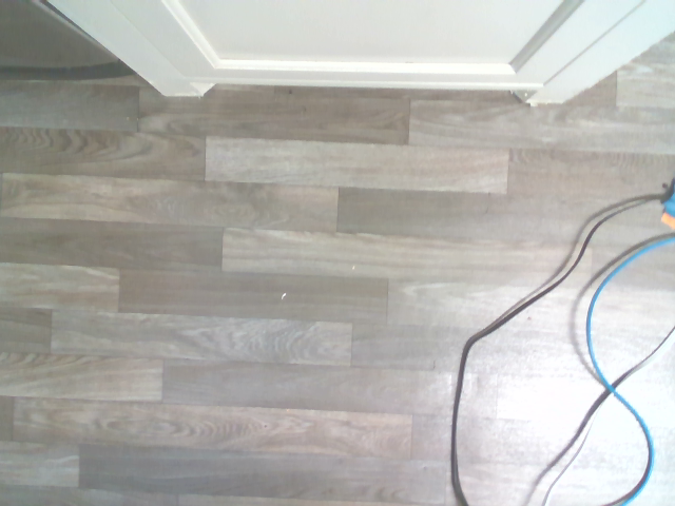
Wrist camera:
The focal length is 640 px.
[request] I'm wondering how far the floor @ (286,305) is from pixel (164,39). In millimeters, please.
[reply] ~415 millimeters
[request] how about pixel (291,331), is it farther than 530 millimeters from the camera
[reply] yes
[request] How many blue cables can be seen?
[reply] There is one blue cable.
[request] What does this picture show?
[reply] A wood-look plank floor seen from above, with a white panelled piece at the top and dark and blue cables on the right.
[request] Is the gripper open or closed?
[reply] Can't tell, no gripper is visible
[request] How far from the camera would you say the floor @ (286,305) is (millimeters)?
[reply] ~956 millimeters
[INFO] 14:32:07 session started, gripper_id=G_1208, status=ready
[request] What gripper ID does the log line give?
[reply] G_1208
